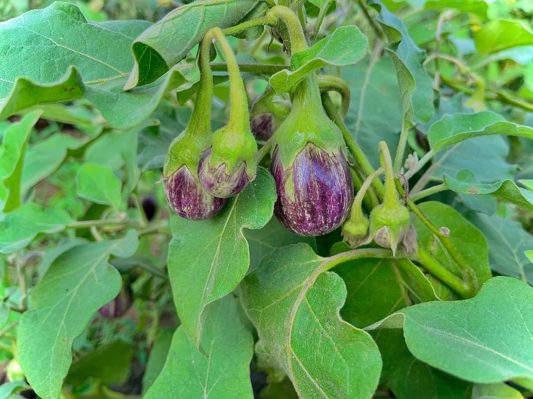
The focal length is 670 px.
the purple eggplant located at [313, 191] camera depth (inches) = 18
closer to viewer the plant stem located at [234, 87] vs the green leaf located at [216, 251] = plant stem
range to the spot at [284, 334] (inches) = 20
